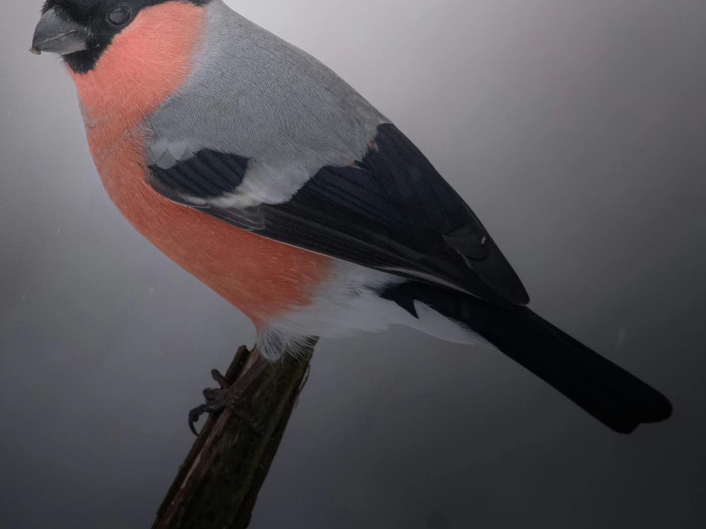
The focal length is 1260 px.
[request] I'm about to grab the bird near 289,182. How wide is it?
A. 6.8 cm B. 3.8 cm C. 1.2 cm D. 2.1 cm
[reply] A. 6.8 cm
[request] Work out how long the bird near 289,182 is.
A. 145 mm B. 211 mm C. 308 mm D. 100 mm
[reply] A. 145 mm
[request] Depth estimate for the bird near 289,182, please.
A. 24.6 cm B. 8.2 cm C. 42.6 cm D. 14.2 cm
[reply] A. 24.6 cm
